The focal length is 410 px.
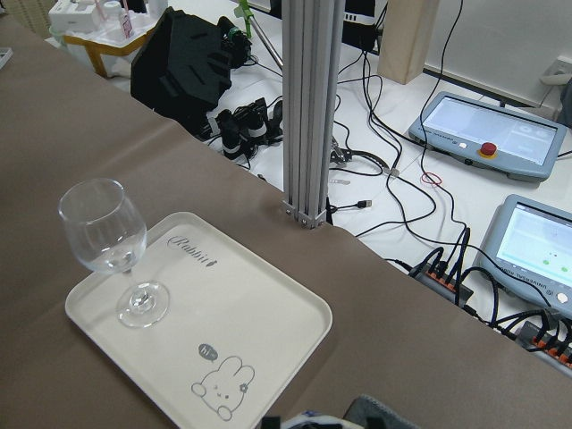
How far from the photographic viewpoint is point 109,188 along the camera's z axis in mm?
428

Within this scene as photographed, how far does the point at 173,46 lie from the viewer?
2.988 feet

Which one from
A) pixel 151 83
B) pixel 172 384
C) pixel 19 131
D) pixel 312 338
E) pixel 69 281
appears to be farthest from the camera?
pixel 151 83

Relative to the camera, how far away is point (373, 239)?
75.4cm

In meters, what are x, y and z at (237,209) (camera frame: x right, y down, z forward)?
(-0.080, -0.006, 0.666)

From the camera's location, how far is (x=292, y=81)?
1.589ft

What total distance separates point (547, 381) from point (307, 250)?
1.096ft

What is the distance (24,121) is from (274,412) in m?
0.76

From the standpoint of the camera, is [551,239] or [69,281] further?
[551,239]

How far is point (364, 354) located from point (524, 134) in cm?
68.8

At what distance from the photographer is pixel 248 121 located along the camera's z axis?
0.84 m

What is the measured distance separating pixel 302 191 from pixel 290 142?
0.266ft

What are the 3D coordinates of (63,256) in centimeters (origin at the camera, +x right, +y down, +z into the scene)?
(-32.9, 6.4, 60.7)

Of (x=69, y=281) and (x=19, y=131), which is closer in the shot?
(x=69, y=281)

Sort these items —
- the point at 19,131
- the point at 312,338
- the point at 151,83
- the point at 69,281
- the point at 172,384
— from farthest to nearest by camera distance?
the point at 151,83, the point at 19,131, the point at 69,281, the point at 312,338, the point at 172,384

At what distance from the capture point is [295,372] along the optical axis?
0.49m

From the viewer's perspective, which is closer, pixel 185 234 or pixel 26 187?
pixel 185 234

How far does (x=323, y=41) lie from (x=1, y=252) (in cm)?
55.2

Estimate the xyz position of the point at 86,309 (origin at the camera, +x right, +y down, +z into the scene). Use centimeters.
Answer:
(-26.5, 12.7, 54.5)

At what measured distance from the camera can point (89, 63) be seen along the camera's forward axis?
1120 mm

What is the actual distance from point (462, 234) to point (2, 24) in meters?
1.32

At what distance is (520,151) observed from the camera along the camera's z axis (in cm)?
87.3

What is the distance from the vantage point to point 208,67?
0.95 m
